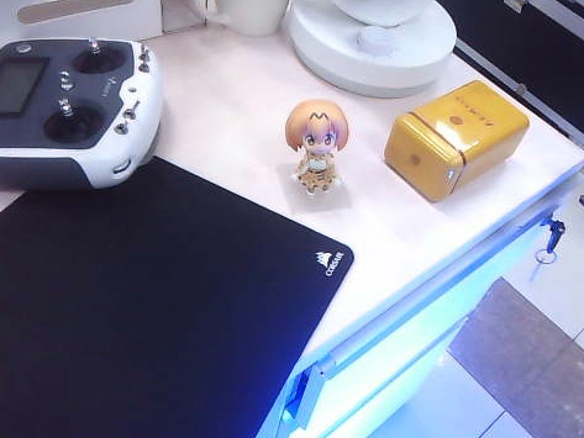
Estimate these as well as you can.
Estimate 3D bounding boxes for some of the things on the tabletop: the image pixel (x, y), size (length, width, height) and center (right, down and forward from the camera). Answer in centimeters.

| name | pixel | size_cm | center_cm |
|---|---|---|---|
| anime figurine | [317, 127] | [5.4, 3.3, 9.7] | [1.7, -5.5, 51.1] |

